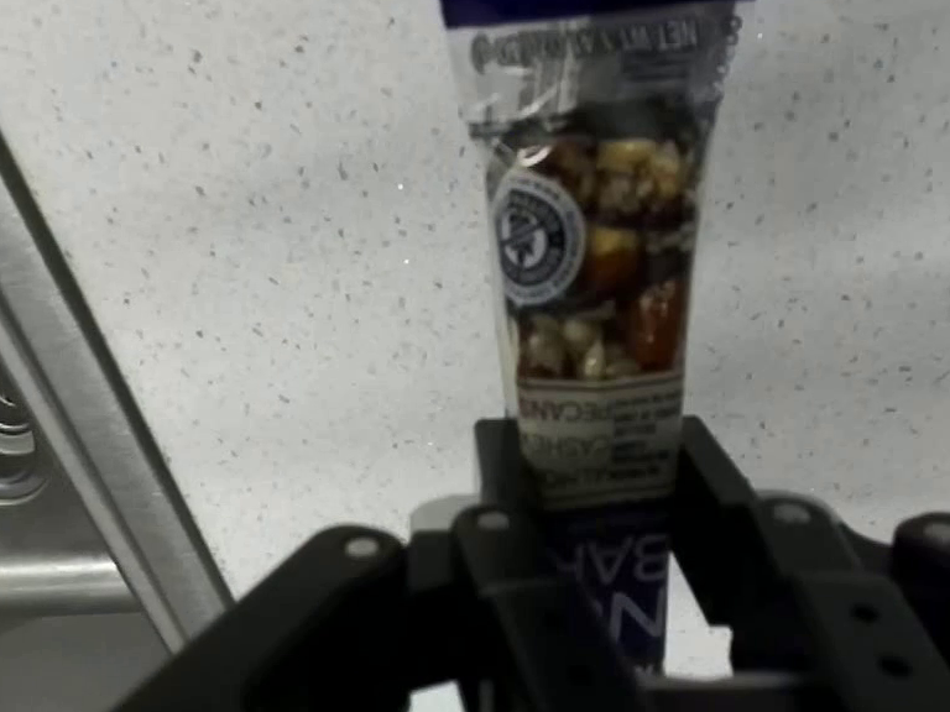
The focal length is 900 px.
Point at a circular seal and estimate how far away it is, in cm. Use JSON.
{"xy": [536, 218], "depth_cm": 12.9}
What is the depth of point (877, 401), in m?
0.29
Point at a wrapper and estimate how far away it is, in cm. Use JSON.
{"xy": [591, 26], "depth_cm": 11.6}
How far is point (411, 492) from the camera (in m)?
0.34
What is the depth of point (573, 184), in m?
0.12
